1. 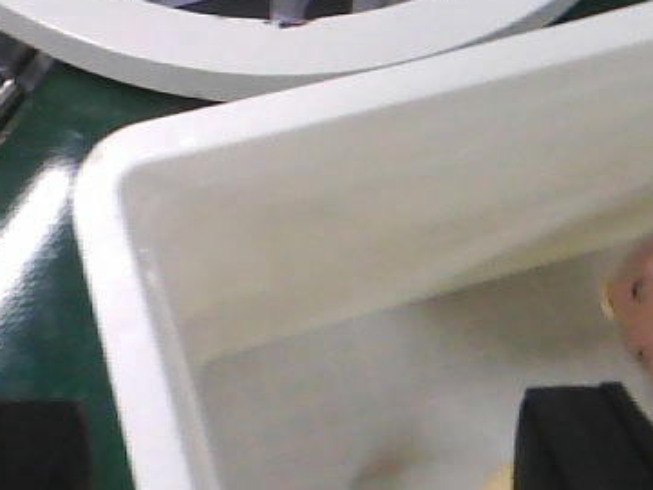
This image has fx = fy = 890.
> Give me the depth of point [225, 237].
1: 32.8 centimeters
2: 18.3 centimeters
1
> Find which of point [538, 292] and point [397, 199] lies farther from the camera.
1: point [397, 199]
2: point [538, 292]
2
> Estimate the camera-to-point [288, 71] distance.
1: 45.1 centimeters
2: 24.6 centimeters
1
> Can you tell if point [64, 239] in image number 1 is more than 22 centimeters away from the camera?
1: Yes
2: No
1
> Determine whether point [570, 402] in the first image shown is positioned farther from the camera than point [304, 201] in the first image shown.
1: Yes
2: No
2
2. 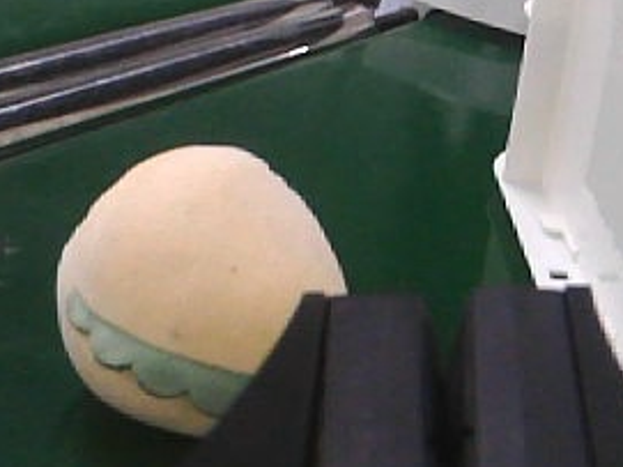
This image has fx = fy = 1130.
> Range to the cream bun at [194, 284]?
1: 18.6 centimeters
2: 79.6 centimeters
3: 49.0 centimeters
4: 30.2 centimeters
4
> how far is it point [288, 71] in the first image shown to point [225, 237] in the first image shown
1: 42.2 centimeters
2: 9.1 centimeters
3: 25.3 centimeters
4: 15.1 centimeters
4
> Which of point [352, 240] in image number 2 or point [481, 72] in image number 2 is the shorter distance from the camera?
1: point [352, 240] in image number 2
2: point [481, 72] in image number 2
1
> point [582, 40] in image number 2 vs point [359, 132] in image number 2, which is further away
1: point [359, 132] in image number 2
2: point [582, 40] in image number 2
1
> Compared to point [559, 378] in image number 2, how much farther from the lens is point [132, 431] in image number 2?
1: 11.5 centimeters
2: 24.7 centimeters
2
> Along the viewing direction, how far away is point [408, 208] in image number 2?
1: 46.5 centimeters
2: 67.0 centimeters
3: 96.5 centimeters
1
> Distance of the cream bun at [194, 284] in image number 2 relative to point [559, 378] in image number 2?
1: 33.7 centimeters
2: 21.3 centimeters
2
